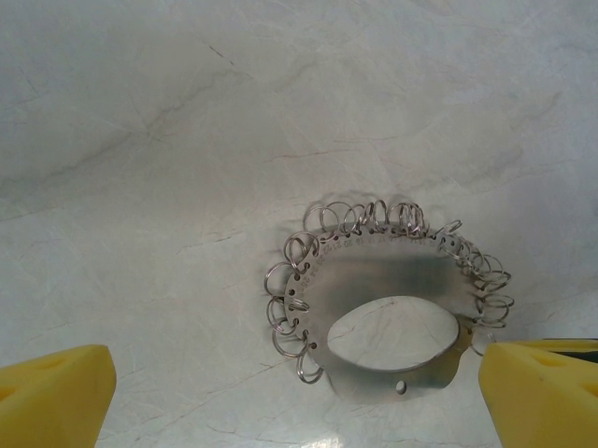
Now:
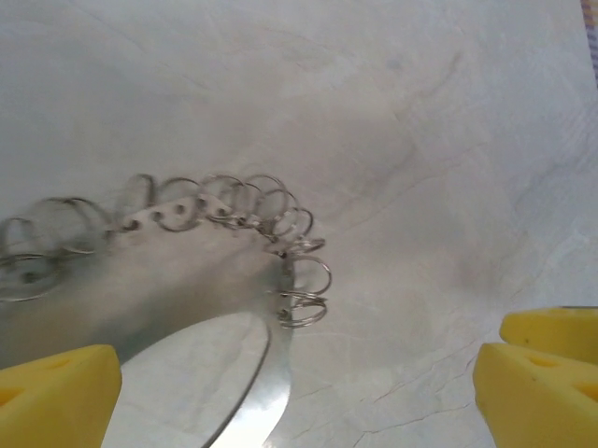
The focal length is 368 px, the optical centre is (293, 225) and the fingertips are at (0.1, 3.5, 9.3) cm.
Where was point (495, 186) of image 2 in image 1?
[580, 192]
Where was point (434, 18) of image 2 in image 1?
[542, 66]
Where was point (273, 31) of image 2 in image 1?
[442, 64]
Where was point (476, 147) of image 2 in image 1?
[567, 161]
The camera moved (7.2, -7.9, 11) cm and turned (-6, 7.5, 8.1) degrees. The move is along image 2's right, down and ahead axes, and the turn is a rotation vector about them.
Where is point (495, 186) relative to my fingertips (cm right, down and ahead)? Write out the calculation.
Same point in image 1: (580, 192)
Lens distortion: small
With the camera's turn undone = (580, 192) rotated by (6, -7.5, -8.1) degrees = (505, 123)
Parallax in y = 123 − 186 = -63 px
Pixels from centre = 123 − 225 = -102 px
Depth = (focal length × move down − pixels from centre × move ahead) / parallax = (368 × (-7.9) − (-102) × 11) / (-63) = (-2907.2 − (-1122)) / (-63) = -1785.2 / (-63) = 28.3 cm
Right of the camera = (x − centre x) × depth / focal length = (495 − 293) × 28.3 / 368 = 15.5 cm
Down from the camera = (y − centre y) × depth / focal length = (186 − 225) × 28.3 / 368 = -3.0 cm
From the fingertips = (right, down, depth) − fingertips = (15.5, -3.0, 28.3) − (0.1, 3.5, 9.3) = (15.4, -6.5, 19.0) cm
Would the fingertips close on that exact spot? no
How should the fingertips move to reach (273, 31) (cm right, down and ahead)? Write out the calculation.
Same point in image 1: (442, 64)
Lens distortion: small
With the camera's turn undone = (442, 64) rotated by (6, -7.5, -8.1) degrees = (368, 7)
Parallax in x = 368 − 273 = 95 px
Pixels from centre = 368 − 293 = 75 px
Depth = (focal length × move right − pixels from centre × move ahead) / parallax = (368 × 7.2 − 75 × 11) / 95 = (2649.6 − 825) / 95 = 1824.6 / 95 = 19.2 cm
Right of the camera = (x − centre x) × depth / focal length = (273 − 293) × 19.2 / 368 = -1.0 cm
Down from the camera = (y − centre y) × depth / focal length = (31 − 225) × 19.2 / 368 = -10.1 cm
From the fingertips = (right, down, depth) − fingertips = (-1.0, -10.1, 19.2) − (0.1, 3.5, 9.3) = (-1.1, -13.6, 9.9) cm
Would the fingertips close on that exact spot? no
